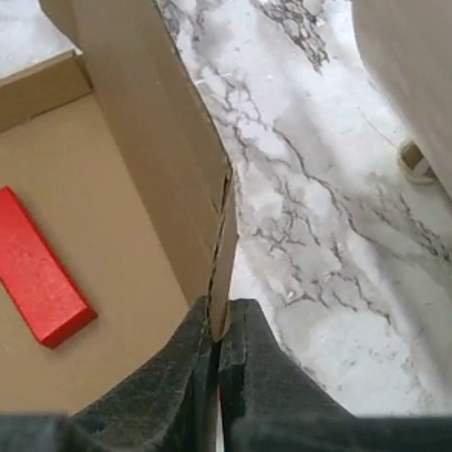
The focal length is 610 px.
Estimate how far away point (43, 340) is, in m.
0.278
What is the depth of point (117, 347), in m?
0.287
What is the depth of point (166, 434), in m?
0.067
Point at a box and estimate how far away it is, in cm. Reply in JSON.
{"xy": [101, 135], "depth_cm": 33.3}
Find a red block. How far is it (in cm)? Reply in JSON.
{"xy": [37, 281], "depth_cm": 28.9}
